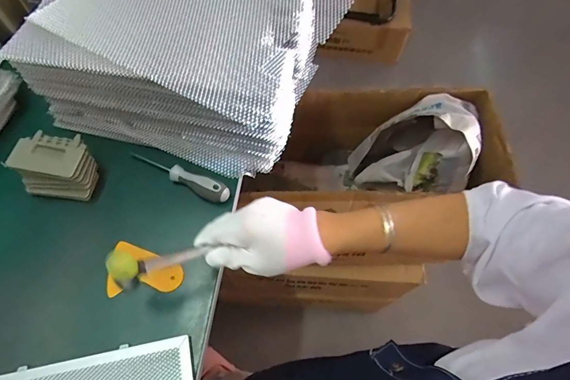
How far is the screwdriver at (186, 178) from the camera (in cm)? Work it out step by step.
Opposite edges: (133, 153), (227, 200)
Physical span across the view ≈ 14.2 cm
Span in pixels = √((227 - 133)² + (200 - 153)²) = 105 px
Focal length ≈ 350 px
Depth = focal length · physical span / span in pixels = 350 · 14.2 / 105 = 47.3 cm
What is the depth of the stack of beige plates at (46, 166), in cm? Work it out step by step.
Opposite edges: (4, 165), (97, 165)
Physical span across the view ≈ 12.0 cm
Span in pixels = 97 - 4 = 93 px
Depth = focal length · physical span / span in pixels = 350 · 12.0 / 93 = 45.2 cm
